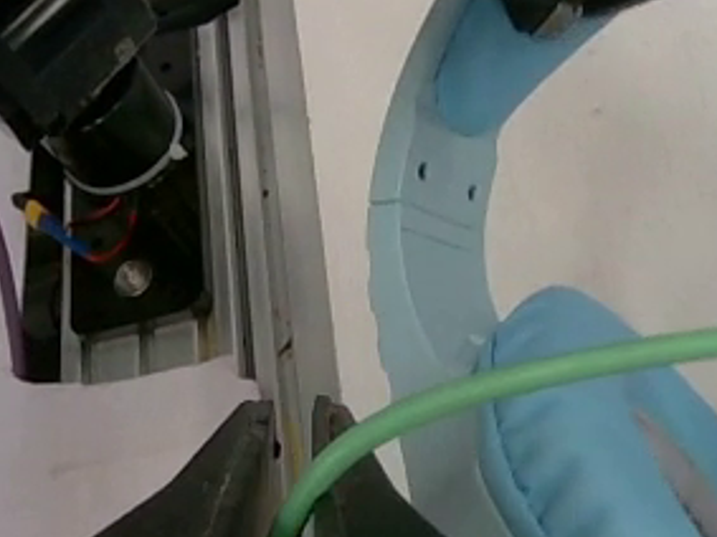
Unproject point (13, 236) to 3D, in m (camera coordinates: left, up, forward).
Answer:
(0.181, 0.016, 0.519)

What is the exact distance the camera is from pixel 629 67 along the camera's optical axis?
1.508ft

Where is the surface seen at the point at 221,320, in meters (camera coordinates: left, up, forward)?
(0.063, -0.024, 0.455)

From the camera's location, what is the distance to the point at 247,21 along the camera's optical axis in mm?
551

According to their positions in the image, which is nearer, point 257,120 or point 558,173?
point 558,173

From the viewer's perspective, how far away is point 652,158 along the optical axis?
0.434 m

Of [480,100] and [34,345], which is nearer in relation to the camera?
[480,100]

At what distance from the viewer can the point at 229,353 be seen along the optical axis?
0.447m

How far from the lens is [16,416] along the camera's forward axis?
461mm

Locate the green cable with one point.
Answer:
(665, 340)

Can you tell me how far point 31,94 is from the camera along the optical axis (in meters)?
0.392

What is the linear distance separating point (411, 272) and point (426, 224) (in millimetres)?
13

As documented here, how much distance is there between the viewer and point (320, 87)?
506mm

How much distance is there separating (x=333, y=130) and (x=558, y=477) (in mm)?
345

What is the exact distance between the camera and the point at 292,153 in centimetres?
49.7

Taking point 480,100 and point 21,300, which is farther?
point 21,300

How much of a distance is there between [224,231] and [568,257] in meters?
0.163

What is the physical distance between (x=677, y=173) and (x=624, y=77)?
0.058 meters
